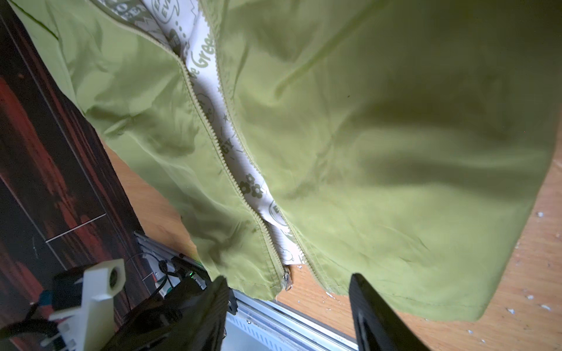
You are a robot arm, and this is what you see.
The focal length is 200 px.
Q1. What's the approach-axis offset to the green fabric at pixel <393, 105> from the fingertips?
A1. About 6.2 centimeters.

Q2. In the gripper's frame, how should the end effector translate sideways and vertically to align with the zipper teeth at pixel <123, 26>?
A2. It's 16.4 centimeters to the left and 12.4 centimeters up in the gripper's frame.

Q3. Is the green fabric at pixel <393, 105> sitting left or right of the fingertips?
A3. Hmm, right.

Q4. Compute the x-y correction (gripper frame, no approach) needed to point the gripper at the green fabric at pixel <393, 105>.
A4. The alignment correction needed for the green fabric at pixel <393, 105> in the gripper frame is 6.7 centimeters to the right and 6.8 centimeters up.

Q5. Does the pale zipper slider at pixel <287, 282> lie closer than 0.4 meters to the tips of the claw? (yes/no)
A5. yes

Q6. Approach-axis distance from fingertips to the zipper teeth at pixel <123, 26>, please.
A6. Close to 18.3 centimeters.

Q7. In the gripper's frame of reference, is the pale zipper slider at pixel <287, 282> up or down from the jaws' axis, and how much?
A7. Move 14.6 centimeters down.

